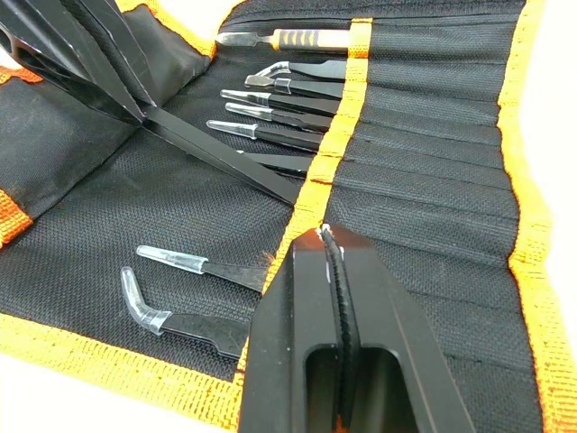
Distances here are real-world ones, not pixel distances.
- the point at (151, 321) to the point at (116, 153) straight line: 8 centimeters.
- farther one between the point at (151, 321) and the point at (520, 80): The point at (520, 80).
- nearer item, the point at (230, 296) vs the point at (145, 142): The point at (230, 296).
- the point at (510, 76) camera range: 15 centimeters.
